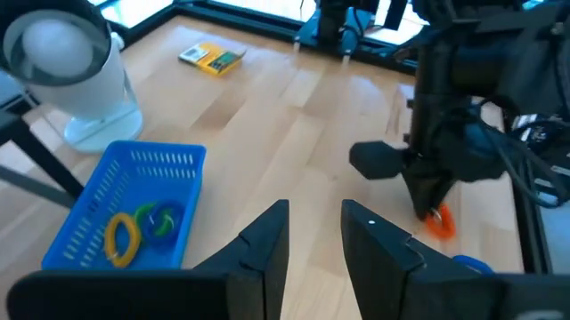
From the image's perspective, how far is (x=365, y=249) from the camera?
8.0 centimetres

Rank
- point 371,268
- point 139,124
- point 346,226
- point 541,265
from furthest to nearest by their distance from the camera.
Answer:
1. point 139,124
2. point 541,265
3. point 346,226
4. point 371,268

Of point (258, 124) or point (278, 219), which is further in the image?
point (258, 124)

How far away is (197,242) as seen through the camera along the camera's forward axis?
12.84 inches

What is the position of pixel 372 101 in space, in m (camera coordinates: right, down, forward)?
(0.151, -0.109, 0.511)

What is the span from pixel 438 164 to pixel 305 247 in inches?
6.79

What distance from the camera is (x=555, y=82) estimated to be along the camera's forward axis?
8.62 inches

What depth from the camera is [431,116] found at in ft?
0.959

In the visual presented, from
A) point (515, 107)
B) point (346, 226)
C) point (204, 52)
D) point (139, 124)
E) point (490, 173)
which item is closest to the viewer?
point (346, 226)

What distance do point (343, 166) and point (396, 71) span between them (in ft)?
0.949

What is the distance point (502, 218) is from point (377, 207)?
0.544 feet

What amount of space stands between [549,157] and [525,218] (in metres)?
0.297

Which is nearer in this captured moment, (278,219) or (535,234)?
(278,219)

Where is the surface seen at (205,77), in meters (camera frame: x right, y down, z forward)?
(-0.150, -0.156, 0.526)

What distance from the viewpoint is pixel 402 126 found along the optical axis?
0.473 meters

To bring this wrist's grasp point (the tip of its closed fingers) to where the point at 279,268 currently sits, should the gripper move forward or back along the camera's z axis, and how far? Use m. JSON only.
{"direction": "back", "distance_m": 0.034}

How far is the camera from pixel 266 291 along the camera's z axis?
0.060 m

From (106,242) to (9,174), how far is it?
18.8 cm

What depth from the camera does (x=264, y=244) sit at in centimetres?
7.0

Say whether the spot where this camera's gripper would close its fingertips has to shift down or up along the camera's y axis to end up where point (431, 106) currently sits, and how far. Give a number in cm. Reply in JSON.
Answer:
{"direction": "up", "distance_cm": 7.6}

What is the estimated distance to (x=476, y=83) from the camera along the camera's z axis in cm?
24.1

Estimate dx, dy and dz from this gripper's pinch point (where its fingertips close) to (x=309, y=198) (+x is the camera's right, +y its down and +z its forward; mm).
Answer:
(18, 27, 263)

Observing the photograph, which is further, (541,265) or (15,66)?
(541,265)

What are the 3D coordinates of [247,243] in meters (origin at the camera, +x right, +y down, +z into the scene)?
(-0.010, 0.020, 0.070)

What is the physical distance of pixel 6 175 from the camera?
0.366m

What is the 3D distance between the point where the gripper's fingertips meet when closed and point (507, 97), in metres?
0.202

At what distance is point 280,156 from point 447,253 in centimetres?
24.3
